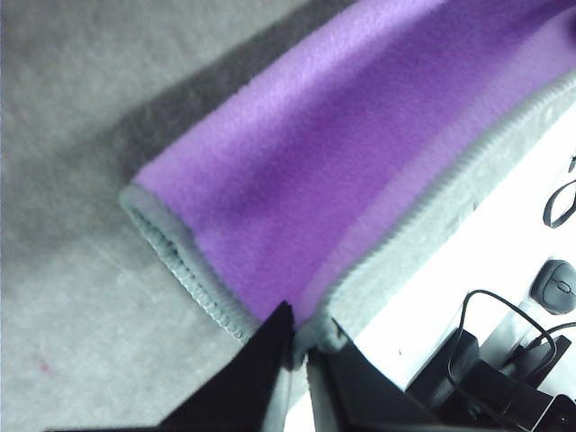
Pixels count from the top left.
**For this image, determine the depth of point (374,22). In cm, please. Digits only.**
16.9

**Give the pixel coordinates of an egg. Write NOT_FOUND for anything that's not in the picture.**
NOT_FOUND

